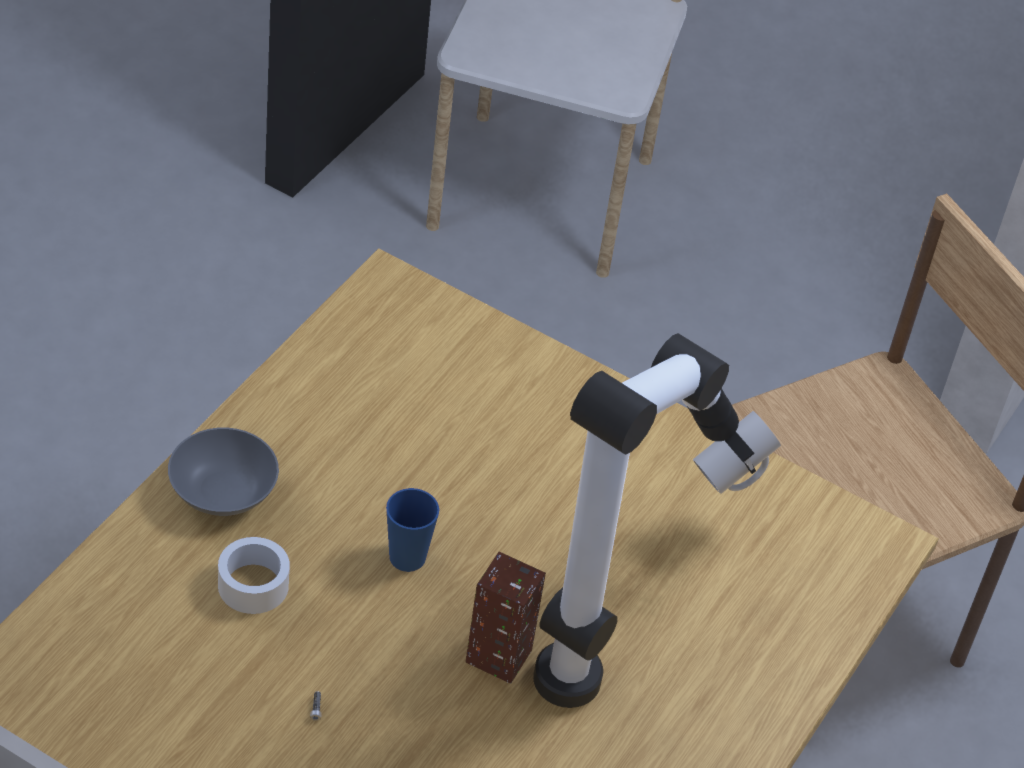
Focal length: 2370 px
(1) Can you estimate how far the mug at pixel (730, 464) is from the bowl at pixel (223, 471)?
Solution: Roughly 2.5 feet
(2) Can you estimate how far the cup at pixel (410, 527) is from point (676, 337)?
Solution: Roughly 1.8 feet
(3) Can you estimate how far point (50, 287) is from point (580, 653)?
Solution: Roughly 6.6 feet
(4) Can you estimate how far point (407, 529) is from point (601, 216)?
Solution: Roughly 6.3 feet
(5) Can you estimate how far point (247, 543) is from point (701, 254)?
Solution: Roughly 6.4 feet
